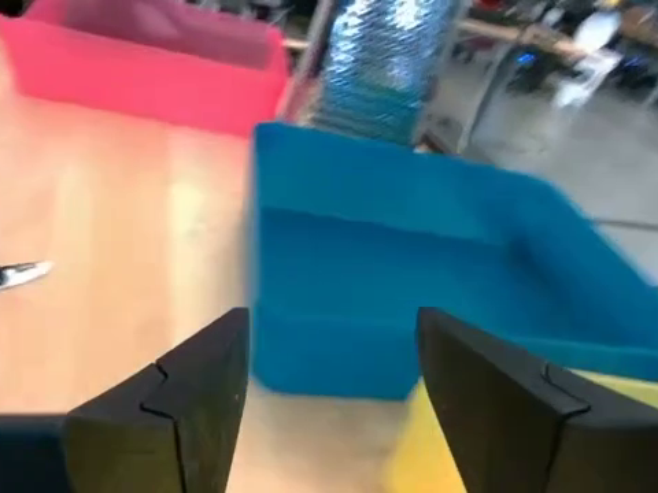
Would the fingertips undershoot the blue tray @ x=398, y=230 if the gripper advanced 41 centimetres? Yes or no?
no
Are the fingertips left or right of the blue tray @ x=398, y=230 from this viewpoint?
left
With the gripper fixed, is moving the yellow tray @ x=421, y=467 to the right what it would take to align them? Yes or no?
no
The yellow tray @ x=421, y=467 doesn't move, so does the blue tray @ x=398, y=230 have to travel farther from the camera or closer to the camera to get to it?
closer
